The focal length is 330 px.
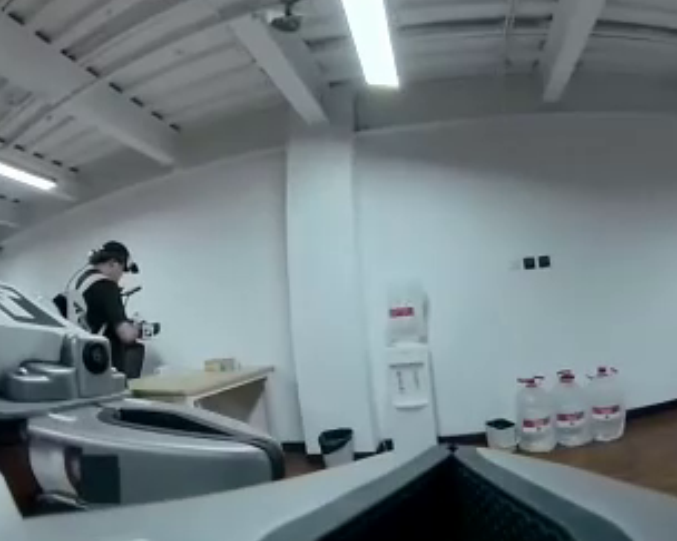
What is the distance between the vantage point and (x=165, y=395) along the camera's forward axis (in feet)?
6.665

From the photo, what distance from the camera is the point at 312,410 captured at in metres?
2.585

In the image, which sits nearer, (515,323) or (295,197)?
(515,323)

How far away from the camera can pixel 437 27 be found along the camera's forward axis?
2.019 m

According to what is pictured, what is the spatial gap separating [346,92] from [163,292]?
2506 mm

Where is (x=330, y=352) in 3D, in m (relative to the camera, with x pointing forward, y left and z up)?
(2.580, 0.073, -0.619)

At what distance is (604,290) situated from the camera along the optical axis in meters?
2.027

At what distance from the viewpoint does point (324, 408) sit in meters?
2.558

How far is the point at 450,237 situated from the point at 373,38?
4.930 feet

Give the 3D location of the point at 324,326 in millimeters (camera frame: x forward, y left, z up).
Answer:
(2614, 117, -419)

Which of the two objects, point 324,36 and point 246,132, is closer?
point 324,36

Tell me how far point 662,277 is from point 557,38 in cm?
203.7

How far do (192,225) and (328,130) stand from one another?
1.576 m

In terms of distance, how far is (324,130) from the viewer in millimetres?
2774

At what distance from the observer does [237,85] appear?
286.4 centimetres

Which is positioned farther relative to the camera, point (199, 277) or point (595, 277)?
point (199, 277)

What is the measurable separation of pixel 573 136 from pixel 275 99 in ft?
8.718

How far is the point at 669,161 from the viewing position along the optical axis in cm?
186.2

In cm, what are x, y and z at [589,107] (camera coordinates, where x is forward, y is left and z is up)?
(214.6, -200.0, 144.6)

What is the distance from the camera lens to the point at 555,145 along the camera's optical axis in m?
2.241

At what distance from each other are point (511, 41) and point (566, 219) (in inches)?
57.73
